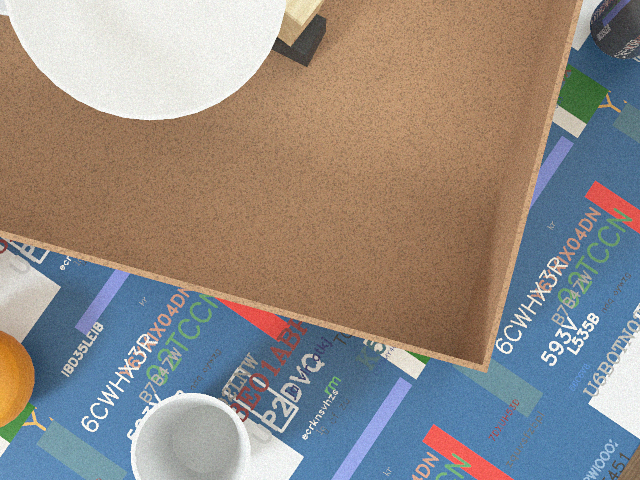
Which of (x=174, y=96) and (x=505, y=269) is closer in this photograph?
(x=505, y=269)

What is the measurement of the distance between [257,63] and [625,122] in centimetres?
30.6

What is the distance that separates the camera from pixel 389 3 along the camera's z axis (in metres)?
0.73

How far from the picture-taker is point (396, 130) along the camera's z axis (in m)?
0.72

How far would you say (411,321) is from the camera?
70.2 cm

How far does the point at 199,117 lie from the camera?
71.7cm

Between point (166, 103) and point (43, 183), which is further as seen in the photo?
point (43, 183)

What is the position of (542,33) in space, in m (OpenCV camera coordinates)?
(0.176, -0.163, 0.713)

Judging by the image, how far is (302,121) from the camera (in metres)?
0.72

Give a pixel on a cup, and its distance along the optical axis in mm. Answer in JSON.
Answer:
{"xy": [190, 441], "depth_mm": 692}

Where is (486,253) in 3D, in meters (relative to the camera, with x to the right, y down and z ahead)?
(0.127, 0.010, 0.688)

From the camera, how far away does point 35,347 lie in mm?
702

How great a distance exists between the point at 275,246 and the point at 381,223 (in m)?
0.09

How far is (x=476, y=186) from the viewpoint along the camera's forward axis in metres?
0.71

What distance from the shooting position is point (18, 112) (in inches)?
28.23

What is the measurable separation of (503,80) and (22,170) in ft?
1.28

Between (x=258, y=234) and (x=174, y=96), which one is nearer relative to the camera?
(x=174, y=96)

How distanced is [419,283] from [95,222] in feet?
0.85
